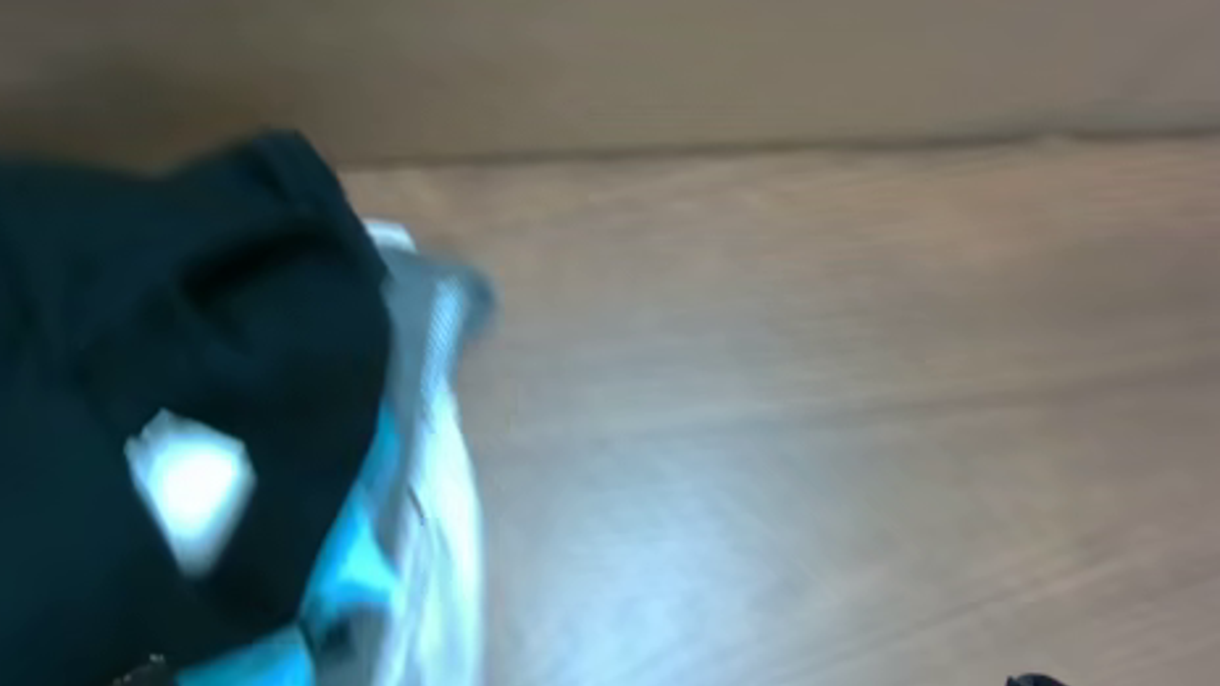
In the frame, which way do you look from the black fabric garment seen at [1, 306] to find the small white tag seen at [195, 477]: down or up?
Down
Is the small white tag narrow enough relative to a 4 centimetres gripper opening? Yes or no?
Yes
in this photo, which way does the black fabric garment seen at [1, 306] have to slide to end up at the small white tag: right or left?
Right
